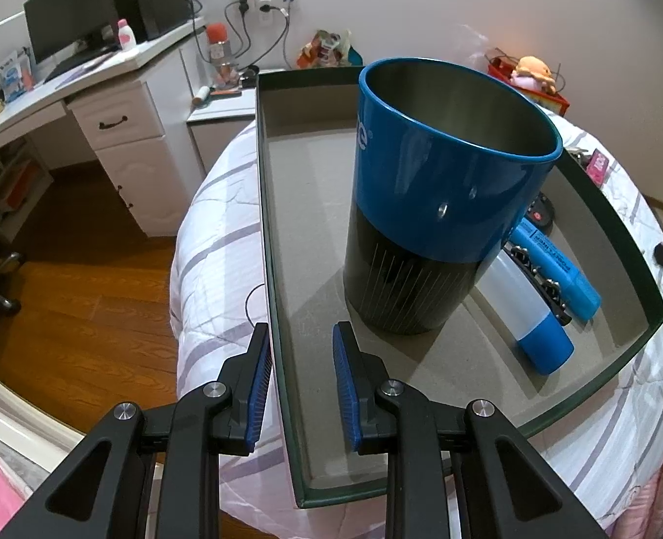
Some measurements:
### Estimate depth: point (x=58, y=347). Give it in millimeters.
Approx. 760 mm

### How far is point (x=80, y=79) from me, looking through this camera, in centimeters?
Approx. 46.4 cm

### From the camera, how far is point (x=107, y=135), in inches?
Approx. 25.0 in

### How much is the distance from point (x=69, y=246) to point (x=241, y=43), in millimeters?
Approx. 1192 mm

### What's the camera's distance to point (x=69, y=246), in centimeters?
Approx. 101.8 cm

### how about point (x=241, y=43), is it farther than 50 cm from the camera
Yes

